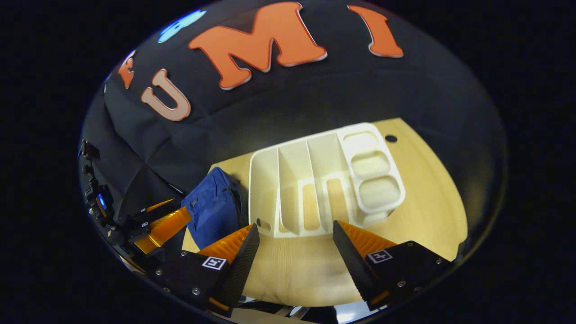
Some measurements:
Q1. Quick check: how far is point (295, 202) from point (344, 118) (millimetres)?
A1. 453 mm.

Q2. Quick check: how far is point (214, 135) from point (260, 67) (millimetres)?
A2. 430 mm.

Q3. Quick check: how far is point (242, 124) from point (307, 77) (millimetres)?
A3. 343 mm.

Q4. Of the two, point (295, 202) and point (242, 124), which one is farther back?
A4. Point (242, 124).

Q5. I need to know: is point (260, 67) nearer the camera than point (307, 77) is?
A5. Yes.

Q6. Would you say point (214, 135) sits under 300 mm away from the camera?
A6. No.

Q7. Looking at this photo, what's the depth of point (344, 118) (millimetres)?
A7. 577 mm.

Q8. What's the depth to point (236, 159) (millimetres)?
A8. 757 mm.

